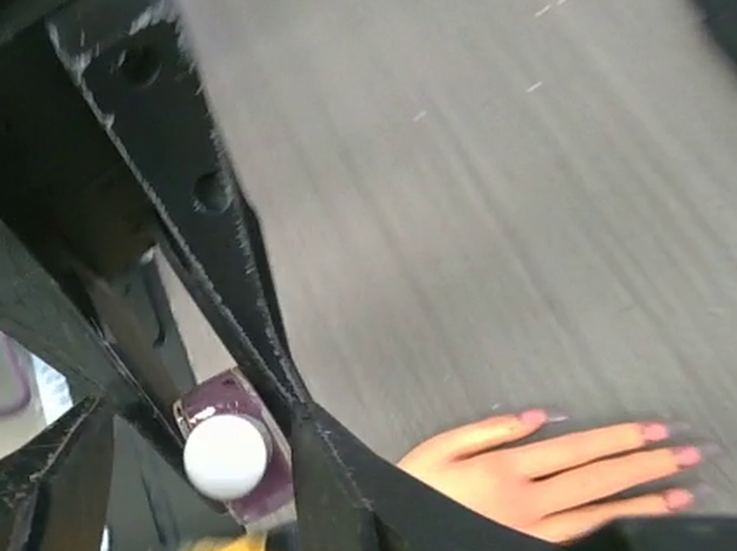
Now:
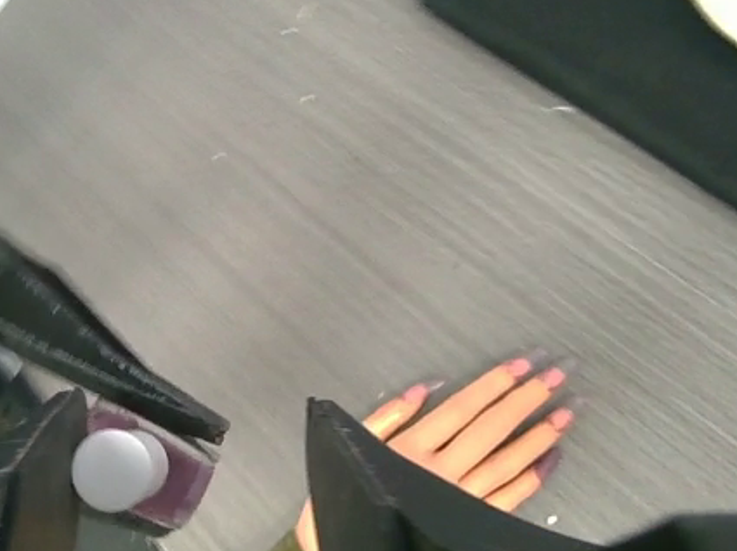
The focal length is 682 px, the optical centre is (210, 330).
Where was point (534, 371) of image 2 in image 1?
[669, 442]
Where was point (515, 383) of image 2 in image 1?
[643, 446]
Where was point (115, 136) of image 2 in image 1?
[321, 63]
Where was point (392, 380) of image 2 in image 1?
[513, 396]
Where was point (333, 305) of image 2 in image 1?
[480, 303]
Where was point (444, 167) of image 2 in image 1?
[654, 204]
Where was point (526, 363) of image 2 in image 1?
[663, 430]
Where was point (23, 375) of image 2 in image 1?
[153, 262]
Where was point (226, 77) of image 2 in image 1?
[456, 38]
